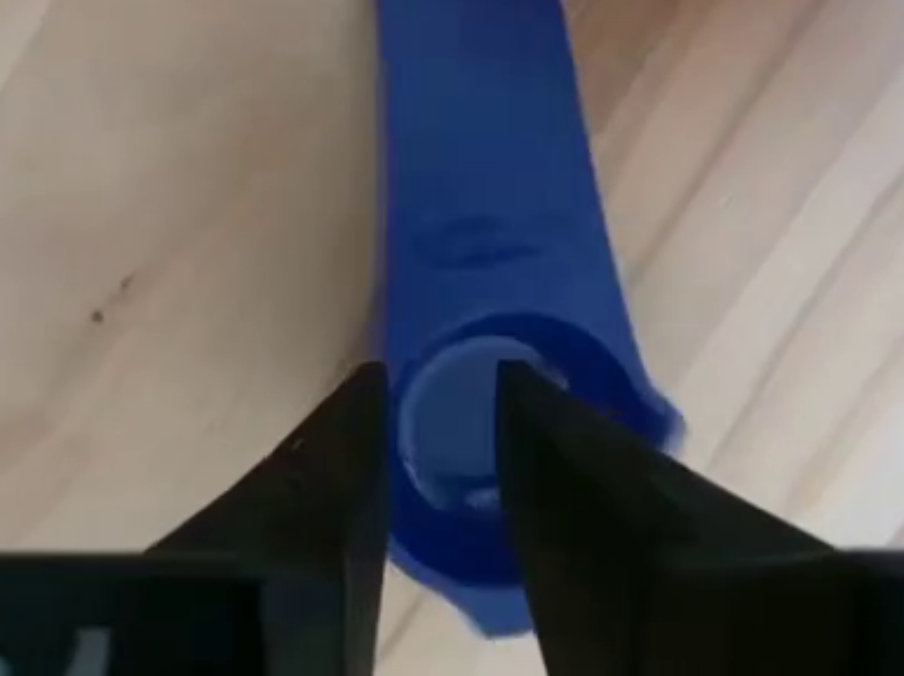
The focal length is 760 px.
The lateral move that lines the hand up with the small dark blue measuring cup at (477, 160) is 0.7 cm right.
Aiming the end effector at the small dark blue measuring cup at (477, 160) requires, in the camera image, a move up.
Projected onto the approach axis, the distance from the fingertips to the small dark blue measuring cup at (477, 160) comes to 2.9 cm.
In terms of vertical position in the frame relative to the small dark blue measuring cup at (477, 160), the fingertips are further down.
